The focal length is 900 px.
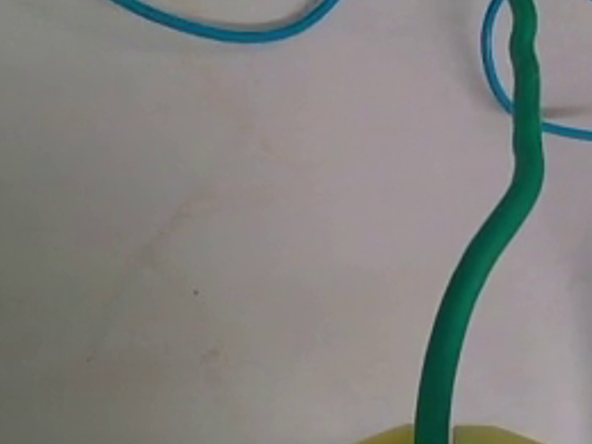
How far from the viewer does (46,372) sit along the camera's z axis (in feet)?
0.421

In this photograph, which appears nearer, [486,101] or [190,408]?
[190,408]

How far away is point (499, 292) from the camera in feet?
0.517

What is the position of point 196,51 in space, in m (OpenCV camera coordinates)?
(-0.015, -0.026, 0.138)

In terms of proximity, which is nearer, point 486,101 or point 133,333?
point 133,333

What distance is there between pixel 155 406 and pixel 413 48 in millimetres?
71

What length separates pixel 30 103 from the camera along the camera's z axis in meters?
0.129

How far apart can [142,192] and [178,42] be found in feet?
0.076

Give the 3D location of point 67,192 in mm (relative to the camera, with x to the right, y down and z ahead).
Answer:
(-31, -4, 130)

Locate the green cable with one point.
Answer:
(499, 210)

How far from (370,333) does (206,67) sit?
5.0 cm

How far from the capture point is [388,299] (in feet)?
0.488

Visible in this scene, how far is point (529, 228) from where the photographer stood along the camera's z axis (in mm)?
161

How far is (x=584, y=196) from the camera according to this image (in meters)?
0.166

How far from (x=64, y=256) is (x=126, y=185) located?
0.013 m

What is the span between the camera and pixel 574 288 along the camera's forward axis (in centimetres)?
16.4

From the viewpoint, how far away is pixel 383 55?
0.494 ft
